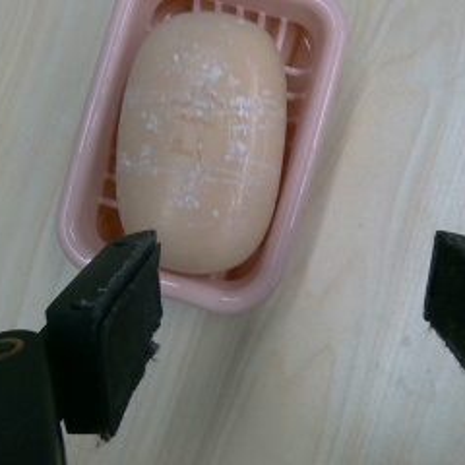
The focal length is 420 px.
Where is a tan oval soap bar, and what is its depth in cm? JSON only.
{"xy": [202, 126], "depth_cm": 13.6}
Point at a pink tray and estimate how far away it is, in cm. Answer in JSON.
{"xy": [305, 26], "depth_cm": 15.6}
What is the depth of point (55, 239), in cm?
18.3
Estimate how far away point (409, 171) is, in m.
0.178
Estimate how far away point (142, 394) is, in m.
0.182
